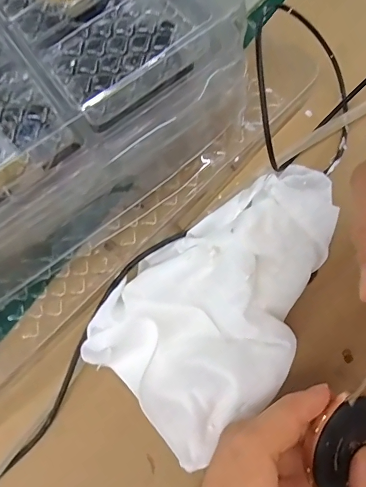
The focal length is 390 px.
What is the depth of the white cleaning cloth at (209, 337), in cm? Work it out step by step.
Endpoints: (127, 386), (330, 182)
Real span ≈ 14.0 cm
Apparent span = √((330 - 127)² + (386 - 182)²) = 288 px
Distance = focal length × real span / apparent span = 390 × 14.0 / 288 = 19.0 cm
